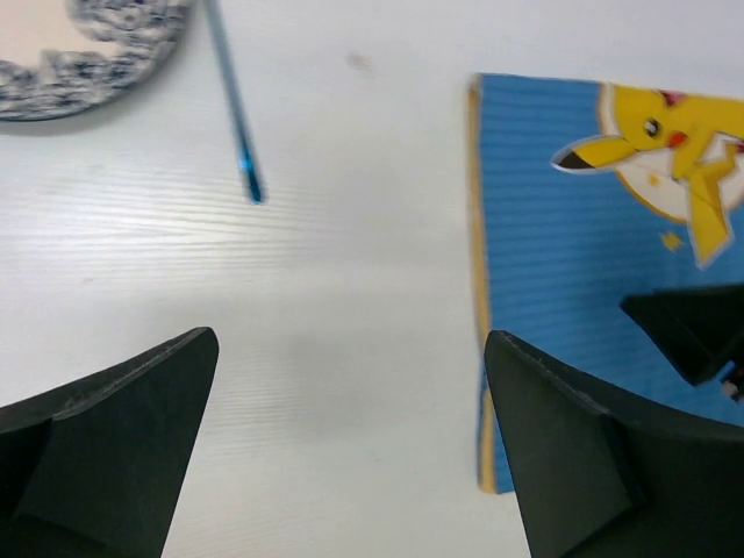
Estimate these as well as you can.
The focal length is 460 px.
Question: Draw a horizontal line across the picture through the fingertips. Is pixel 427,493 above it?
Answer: No

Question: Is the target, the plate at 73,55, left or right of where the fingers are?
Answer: Left

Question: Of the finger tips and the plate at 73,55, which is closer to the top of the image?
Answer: The plate at 73,55

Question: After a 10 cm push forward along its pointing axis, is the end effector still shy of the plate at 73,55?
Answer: Yes

